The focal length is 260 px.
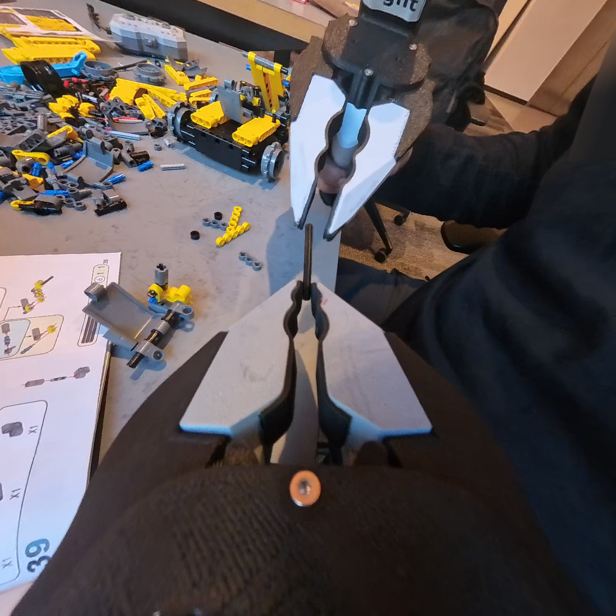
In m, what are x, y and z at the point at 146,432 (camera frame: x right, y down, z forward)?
(-0.039, 0.030, 0.063)

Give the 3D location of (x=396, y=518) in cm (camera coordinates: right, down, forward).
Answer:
(1.6, 3.7, 4.6)

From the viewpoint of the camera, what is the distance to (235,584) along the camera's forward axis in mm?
39

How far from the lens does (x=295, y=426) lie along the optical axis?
160 millimetres

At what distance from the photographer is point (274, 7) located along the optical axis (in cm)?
49.1

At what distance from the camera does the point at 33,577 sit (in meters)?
0.103

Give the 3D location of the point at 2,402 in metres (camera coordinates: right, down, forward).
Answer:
(-0.149, 0.046, 0.126)

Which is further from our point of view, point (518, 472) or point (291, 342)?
point (518, 472)

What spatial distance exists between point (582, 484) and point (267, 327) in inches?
6.40

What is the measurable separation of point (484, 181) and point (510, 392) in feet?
0.822

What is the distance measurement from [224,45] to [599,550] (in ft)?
2.885

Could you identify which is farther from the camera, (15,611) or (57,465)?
(57,465)

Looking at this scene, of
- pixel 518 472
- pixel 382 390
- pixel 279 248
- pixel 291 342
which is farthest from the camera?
pixel 279 248

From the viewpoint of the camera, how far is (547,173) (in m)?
0.209

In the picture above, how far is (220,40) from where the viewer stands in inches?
22.80

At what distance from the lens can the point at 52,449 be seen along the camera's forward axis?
118 mm

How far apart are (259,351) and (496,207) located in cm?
35.6

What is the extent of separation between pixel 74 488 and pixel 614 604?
0.760ft

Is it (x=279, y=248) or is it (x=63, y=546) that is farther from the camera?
(x=279, y=248)

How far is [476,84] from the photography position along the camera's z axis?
921 millimetres

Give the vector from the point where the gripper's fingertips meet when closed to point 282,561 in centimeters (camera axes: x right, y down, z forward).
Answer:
(-0.4, 5.5, -11.1)

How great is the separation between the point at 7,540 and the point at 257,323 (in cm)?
12.9

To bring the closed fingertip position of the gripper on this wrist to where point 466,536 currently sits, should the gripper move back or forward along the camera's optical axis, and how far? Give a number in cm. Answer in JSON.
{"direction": "back", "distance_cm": 10.8}

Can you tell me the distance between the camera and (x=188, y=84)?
1.242ft

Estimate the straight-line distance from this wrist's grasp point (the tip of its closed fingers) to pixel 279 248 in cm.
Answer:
10.6

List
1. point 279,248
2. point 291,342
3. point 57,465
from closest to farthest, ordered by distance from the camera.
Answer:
point 291,342, point 57,465, point 279,248

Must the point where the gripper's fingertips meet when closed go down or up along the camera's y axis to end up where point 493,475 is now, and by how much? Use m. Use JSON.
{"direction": "down", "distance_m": 0.051}
